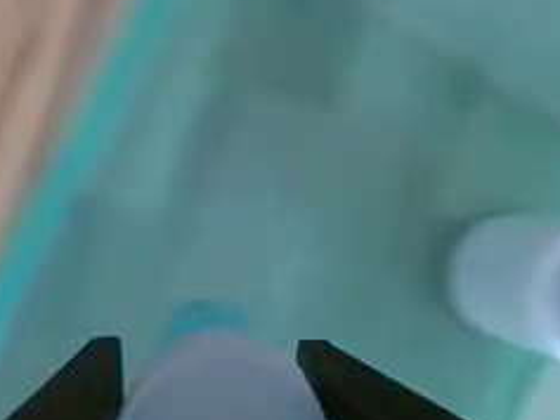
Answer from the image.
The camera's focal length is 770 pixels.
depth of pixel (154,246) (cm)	23
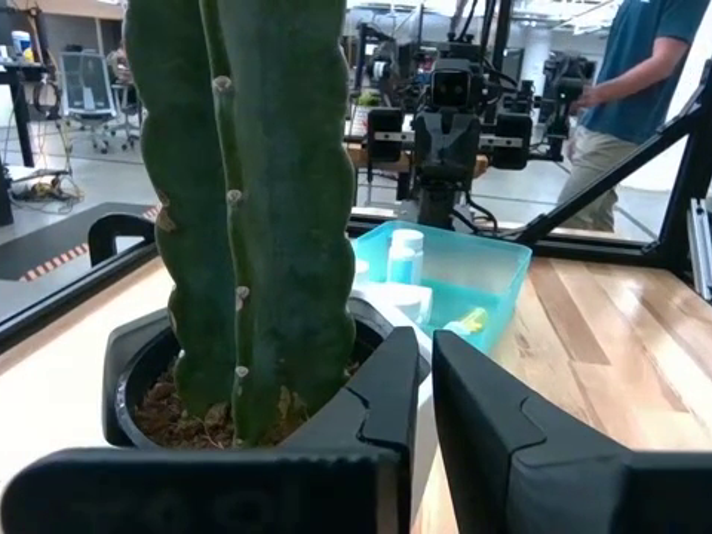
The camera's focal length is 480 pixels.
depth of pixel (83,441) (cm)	36
